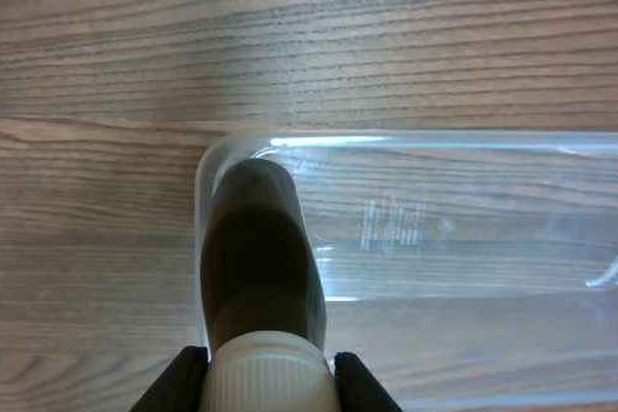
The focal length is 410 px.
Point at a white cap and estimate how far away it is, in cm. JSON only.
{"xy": [270, 407], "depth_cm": 7.1}
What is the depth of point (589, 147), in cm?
27.2
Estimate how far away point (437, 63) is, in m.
0.25
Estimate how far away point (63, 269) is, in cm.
26.4
